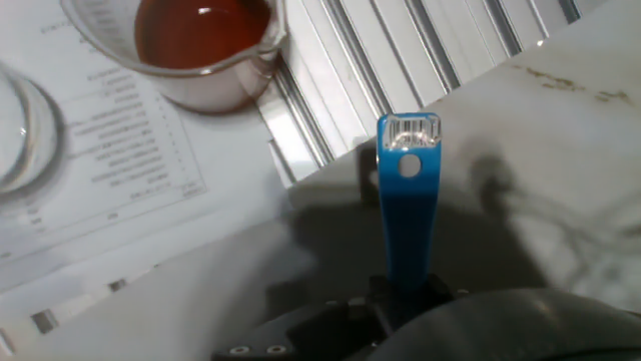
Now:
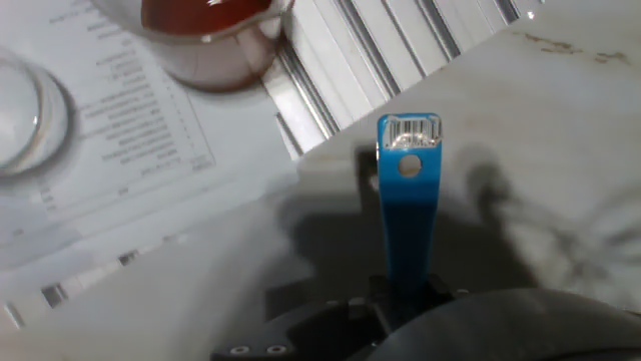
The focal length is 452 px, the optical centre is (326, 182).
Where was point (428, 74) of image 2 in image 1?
[425, 105]
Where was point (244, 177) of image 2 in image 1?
[235, 203]
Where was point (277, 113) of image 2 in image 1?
[271, 140]
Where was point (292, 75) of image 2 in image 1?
[288, 98]
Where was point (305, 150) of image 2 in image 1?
[299, 179]
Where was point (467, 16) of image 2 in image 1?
[468, 47]
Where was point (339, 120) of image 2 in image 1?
[333, 148]
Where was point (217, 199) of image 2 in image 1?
[207, 223]
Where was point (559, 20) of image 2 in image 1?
[562, 55]
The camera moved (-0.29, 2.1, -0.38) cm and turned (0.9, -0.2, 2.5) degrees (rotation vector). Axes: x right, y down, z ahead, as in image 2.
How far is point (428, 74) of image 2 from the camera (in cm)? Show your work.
Match in image 1: (425, 105)
Lens distortion: small
Corrected for the turn = (425, 105) rotated by (-0.9, 0.2, -2.5) degrees = (423, 108)
Disparity in y = 108 - 74 = 34 px
Pixels from centre = 108 - 182 = -74 px
Depth = (focal length * move down - pixels from centre * move ahead) / disparity = (452 * 2.1 - (-74) * (-0.38)) / 34 = (949.2 - 28.12) / 34 = 921.08 / 34 = 27.1 cm
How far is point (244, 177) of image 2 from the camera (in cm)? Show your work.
Match in image 1: (235, 203)
Lens distortion: small
Corrected for the turn = (235, 203) rotated by (-0.9, 0.2, -2.5) degrees = (238, 214)
Disparity in y = 214 - 177 = 37 px
Pixels from centre = 214 - 182 = 32 px
Depth = (focal length * move down - pixels from centre * move ahead) / disparity = (452 * 2.1 - 32 * (-0.38)) / 37 = (949.2 - (-12.16)) / 37 = 961.36 / 37 = 26.0 cm
